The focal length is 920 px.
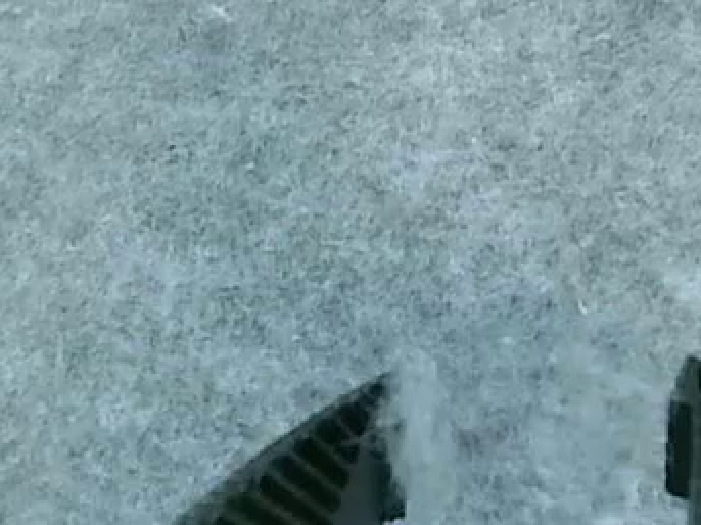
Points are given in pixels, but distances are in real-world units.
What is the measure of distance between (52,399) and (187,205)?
47mm

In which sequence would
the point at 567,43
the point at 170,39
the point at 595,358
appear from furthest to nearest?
1. the point at 170,39
2. the point at 567,43
3. the point at 595,358

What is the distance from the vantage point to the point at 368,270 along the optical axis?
176mm

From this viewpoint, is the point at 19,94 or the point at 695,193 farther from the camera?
the point at 19,94

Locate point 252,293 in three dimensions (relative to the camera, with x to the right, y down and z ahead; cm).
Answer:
(-1.9, 0.6, 18.4)

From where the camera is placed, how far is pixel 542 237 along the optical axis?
16.6cm

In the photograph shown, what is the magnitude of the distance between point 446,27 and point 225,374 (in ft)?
0.271

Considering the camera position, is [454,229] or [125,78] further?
[125,78]

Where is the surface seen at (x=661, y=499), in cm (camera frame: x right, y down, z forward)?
(5.0, 3.8, 14.4)

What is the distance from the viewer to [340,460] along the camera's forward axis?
11.6 centimetres

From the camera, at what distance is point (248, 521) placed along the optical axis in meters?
0.102

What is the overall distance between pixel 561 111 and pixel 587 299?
3.8 centimetres

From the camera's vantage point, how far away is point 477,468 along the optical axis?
15.6cm

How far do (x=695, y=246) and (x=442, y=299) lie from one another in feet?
0.152

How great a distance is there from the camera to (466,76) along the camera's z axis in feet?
0.602

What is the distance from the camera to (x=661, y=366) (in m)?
0.152

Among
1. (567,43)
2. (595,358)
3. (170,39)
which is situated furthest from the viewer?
(170,39)

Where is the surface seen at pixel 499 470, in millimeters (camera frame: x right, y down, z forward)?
(25, 35, 155)

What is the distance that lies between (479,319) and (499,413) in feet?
0.058

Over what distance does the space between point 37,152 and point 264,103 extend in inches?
2.17

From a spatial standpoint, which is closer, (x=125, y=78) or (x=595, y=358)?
(x=595, y=358)

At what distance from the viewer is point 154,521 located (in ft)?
0.573

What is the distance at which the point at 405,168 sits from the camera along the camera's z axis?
181mm
